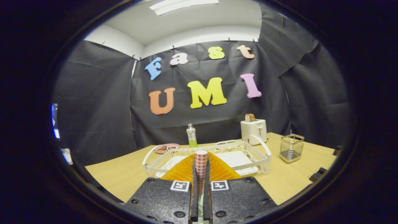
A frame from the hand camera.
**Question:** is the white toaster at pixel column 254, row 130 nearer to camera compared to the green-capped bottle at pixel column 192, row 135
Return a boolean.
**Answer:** True

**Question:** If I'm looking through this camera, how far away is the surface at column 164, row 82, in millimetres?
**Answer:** Roughly 978 millimetres

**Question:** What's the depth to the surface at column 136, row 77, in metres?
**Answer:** Roughly 0.975 metres

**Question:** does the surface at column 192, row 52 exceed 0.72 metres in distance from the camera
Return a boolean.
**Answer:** True

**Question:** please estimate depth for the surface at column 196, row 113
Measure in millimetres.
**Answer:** Roughly 927 millimetres

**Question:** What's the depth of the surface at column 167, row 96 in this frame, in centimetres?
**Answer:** Roughly 96.1 centimetres

